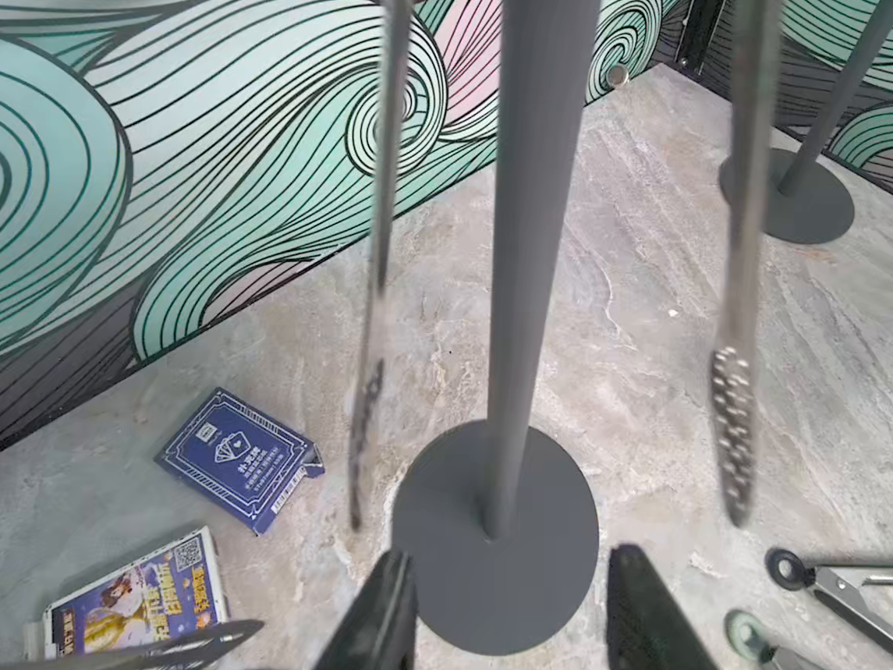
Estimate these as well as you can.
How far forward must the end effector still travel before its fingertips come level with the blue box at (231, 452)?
21.0 cm
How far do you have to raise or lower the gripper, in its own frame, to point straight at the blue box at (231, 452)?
down by 18.7 cm
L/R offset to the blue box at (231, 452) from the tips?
left by 19.5 cm
